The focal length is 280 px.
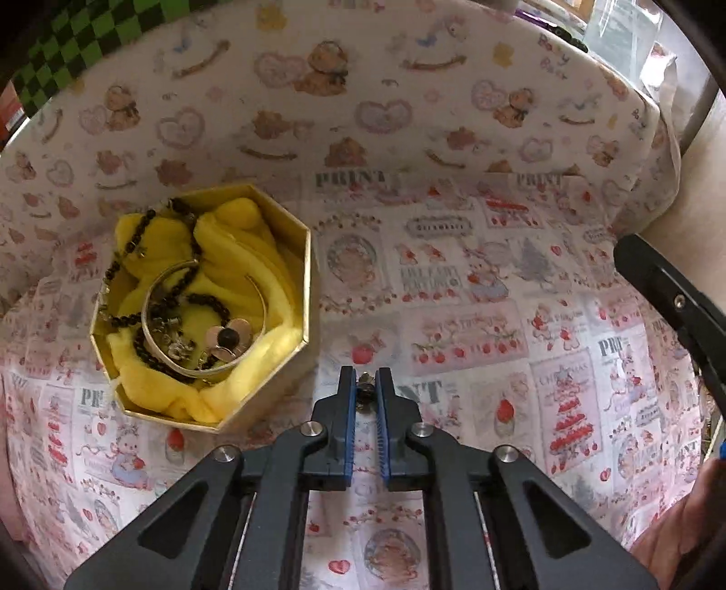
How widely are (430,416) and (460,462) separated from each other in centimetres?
6.5

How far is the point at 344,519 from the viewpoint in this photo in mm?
104

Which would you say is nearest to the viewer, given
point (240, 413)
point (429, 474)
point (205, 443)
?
point (429, 474)

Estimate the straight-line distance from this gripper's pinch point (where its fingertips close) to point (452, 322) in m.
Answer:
0.057

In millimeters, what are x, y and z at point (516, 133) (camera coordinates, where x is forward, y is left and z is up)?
(159, -119, 130)

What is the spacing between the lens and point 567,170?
18.8 centimetres

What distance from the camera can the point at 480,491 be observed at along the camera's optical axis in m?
0.061

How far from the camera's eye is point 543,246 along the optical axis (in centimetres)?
16.9

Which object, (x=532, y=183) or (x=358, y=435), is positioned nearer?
(x=358, y=435)

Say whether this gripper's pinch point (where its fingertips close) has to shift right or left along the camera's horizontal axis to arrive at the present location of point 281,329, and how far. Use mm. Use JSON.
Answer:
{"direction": "left", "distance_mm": 32}

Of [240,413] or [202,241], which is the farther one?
[202,241]

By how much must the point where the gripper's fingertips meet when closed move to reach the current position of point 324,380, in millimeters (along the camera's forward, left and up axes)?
(1, 18, -3)

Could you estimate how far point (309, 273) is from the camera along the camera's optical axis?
110 mm

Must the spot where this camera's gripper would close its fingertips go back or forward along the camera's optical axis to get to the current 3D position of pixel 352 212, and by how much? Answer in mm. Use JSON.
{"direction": "forward", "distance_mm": 41}

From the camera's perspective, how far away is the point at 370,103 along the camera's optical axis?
13.9 cm

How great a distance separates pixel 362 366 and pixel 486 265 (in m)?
0.098

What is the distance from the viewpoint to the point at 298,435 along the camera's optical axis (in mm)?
73

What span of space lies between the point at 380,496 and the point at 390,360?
6.9cm

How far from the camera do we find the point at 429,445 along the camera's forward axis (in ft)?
0.227

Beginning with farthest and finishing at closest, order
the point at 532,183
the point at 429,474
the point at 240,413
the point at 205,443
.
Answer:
the point at 532,183, the point at 205,443, the point at 240,413, the point at 429,474

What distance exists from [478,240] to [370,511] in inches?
6.65

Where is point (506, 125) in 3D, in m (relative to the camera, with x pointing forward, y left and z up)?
(0.154, -0.107, 0.131)

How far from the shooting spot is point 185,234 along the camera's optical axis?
0.136 meters

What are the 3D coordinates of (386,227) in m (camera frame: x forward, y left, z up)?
(0.167, -0.016, 0.047)

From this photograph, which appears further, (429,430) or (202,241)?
(202,241)

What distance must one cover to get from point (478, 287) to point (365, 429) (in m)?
0.100

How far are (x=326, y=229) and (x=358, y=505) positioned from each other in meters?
0.154
